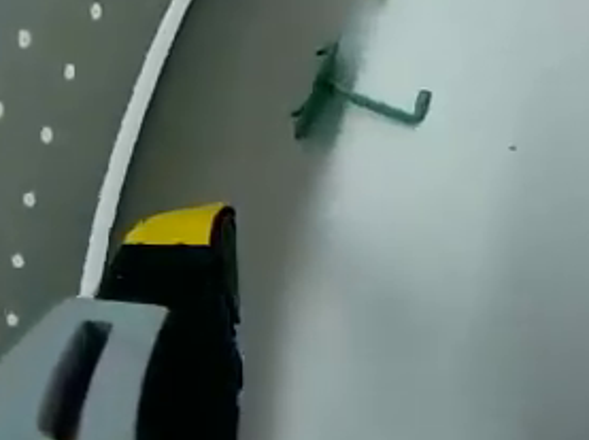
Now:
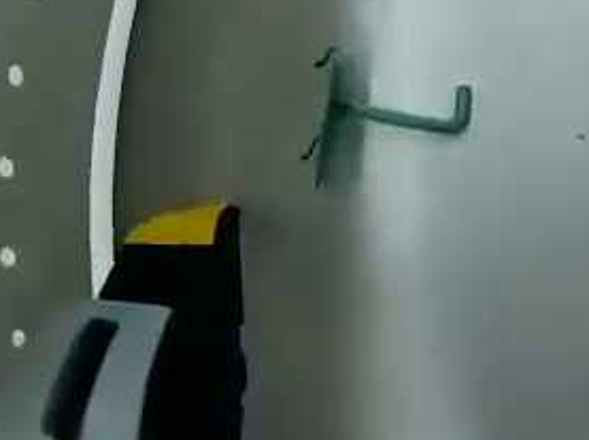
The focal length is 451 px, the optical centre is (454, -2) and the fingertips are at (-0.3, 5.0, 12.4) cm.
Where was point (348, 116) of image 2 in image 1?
[334, 95]
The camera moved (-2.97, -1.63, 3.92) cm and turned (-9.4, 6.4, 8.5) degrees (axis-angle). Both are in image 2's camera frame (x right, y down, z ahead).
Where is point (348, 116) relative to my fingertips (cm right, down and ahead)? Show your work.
Same point in image 1: (334, 95)
Lens distortion: small
Corrected for the turn = (334, 95) rotated by (9.4, -6.4, -8.5) degrees = (293, 42)
Parallax in y = 42 - 116 = -74 px
Pixels from centre = 42 - (-2) = 44 px
Depth = (focal length * move down - pixels from centre * move ahead) / parallax = (451 * (-1.63) - 44 * 3.92) / (-74) = (-735.13 - 172.48) / (-74) = -907.61 / (-74) = 12.3 cm
Right of the camera ~ -3.0 cm
Down from the camera ~ 3.4 cm
Offset = (right, down, depth) - fingertips = (-3.0, 3.4, 12.3) - (-0.3, 5.0, 12.4) = (-2.7, -1.6, -0.1) cm
Between the fingers? maybe
